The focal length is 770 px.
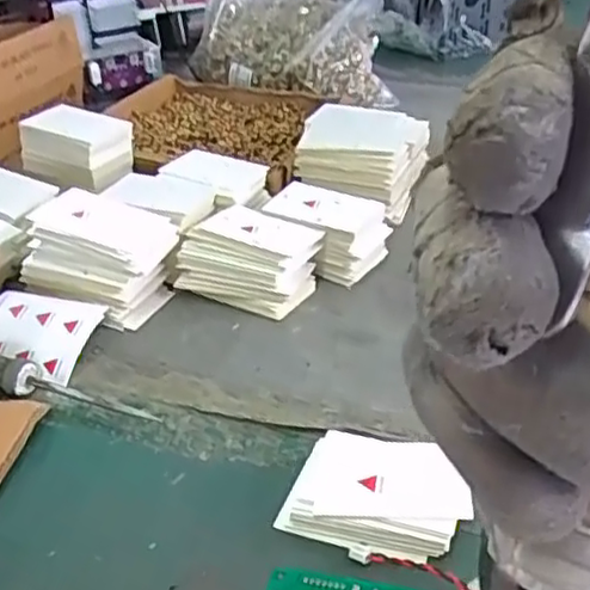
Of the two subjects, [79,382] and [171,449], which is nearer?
[171,449]

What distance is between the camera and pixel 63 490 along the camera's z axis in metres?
0.437

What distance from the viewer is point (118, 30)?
94.7 centimetres

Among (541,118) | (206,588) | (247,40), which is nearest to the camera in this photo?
(541,118)

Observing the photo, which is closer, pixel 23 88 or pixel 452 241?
pixel 452 241

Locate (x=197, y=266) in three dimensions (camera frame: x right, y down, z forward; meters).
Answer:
(-0.072, -0.021, 0.572)

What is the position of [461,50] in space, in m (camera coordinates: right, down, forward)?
(0.219, -0.321, 1.001)

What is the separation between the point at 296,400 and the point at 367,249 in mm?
150

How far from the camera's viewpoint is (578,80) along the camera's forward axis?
11.4cm

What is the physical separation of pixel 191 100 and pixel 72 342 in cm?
39.9

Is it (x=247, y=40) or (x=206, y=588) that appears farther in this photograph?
(x=247, y=40)

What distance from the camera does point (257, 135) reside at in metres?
0.744

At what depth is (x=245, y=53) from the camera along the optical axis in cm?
86.7

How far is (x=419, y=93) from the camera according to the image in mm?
904

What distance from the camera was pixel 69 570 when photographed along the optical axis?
15.55 inches

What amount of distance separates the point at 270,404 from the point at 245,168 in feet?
0.803

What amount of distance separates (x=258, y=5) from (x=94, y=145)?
0.382 m

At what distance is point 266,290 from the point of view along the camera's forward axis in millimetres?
554

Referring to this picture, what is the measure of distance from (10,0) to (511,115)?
127.7 centimetres

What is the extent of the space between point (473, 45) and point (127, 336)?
0.673m

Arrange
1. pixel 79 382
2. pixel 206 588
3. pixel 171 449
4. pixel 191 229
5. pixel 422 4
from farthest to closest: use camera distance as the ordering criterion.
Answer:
pixel 422 4
pixel 191 229
pixel 79 382
pixel 171 449
pixel 206 588

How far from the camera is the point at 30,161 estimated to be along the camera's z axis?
683 millimetres

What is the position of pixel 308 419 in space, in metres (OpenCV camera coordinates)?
(0.008, 0.076, 0.467)
